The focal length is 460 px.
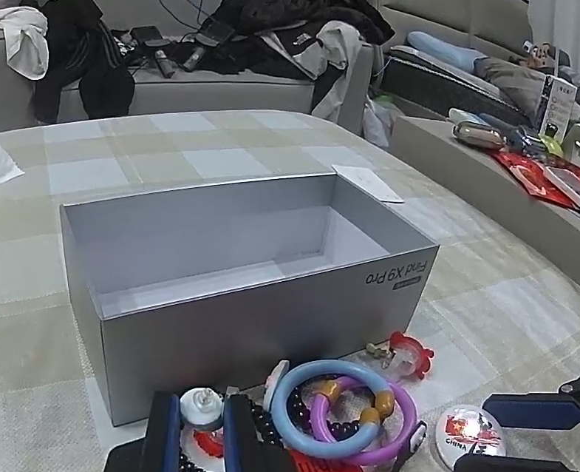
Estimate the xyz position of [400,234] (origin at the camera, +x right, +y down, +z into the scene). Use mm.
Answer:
(67, -2, 269)

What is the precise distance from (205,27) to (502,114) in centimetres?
121.0

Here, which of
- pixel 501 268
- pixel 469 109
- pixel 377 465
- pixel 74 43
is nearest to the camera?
pixel 377 465

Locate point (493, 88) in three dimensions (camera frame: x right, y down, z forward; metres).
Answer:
(0.921, -0.663, 1.807)

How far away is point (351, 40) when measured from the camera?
1.47m

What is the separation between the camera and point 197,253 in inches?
10.90

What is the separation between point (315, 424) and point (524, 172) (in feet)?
1.41

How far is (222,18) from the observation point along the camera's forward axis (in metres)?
1.57

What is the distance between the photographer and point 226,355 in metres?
0.19

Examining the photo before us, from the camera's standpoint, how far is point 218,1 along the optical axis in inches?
67.98

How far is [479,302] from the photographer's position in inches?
12.86

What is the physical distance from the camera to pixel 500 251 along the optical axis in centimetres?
41.6

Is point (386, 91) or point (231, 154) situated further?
point (386, 91)

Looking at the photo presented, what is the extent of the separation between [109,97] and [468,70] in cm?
166.7

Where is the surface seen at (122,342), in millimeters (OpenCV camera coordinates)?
(-61, 39, 156)

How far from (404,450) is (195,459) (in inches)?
3.56

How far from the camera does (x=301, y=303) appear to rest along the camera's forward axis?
0.20 meters

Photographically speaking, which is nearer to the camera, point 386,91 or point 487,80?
point 487,80

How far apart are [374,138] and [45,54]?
4.080 ft

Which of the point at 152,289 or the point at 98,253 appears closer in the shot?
the point at 98,253

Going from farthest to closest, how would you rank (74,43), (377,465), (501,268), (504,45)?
(504,45), (74,43), (501,268), (377,465)

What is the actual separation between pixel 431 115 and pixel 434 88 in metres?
0.13

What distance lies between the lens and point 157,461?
0.07m
